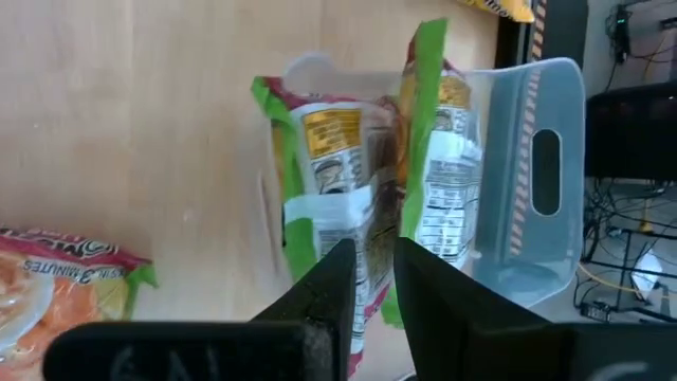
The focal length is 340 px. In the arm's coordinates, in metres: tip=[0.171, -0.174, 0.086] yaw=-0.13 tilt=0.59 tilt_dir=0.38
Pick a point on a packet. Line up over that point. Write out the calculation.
Packet: pixel (71, 276)
Going straight down, the gripper lands at: (269, 213)
Error right in the picture: about -0.087 m
Error up in the picture: about -0.014 m
Picture right, in the arm's axes = (cos(yaw), sin(yaw)) = (cos(-0.13), sin(-0.13)) = (0.992, -0.130)
Picture up, in the arm's axes = (-sin(yaw), cos(yaw)) = (0.130, 0.992)
Move = error right * picture right + error up * picture up = -0.087 * (0.992, -0.130) + (-0.014) * (0.130, 0.992) = (-0.088, -0.003) m
Goal = tip + move = (0.171, -0.174) + (-0.088, -0.003) = (0.083, -0.177) m
Distance to move = sqrt((-0.088)^2 + (-0.003)^2) = 0.088 m
Lined up before the move (within 0.02 m)? 0.088 >= 0.02, so no
